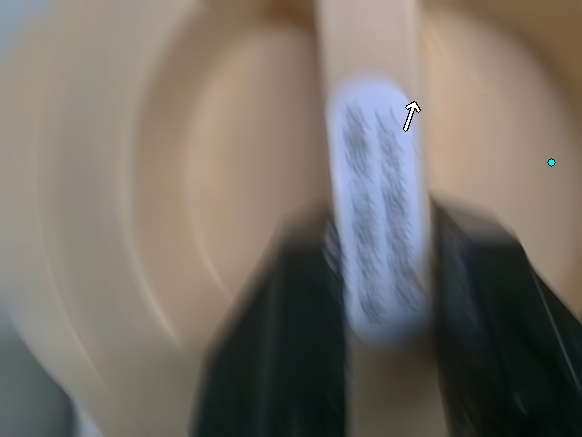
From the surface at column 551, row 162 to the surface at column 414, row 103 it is 32 mm.
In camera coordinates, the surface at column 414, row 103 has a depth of 89 mm.
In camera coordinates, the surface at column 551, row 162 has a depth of 103 mm.
